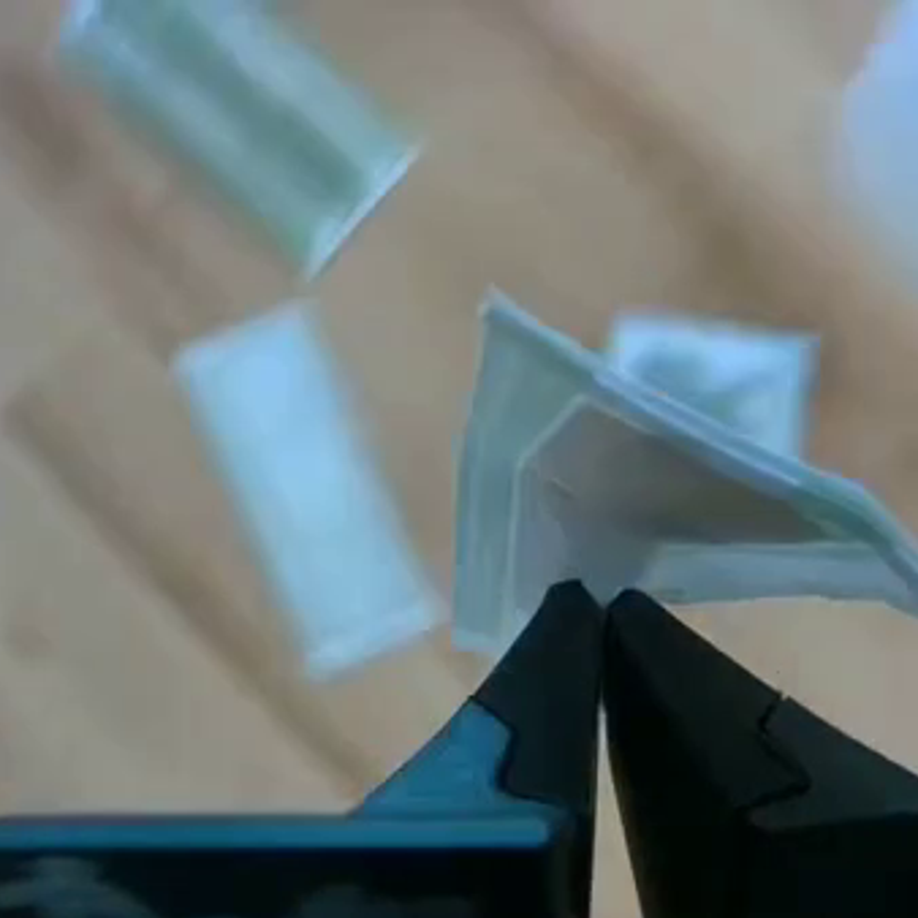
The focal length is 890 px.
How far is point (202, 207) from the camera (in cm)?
22.3
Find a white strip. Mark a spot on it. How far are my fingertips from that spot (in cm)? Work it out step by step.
Where the fingertips would meet: pixel (619, 633), depth ≈ 10.9 cm
White strip: pixel (270, 403), depth ≈ 22.5 cm
Forward = object depth - fingertip depth = 22.5 - 10.9 = 11.6 cm
Right of the fingertips ≈ -7.8 cm
Down from the fingertips ≈ -3.9 cm
Distance = √(forward² + right² + down²) = √(11.6² + (-7.8)² + (-3.9)²) = 14.5 cm
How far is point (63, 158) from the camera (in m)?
0.222
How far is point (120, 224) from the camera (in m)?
0.222
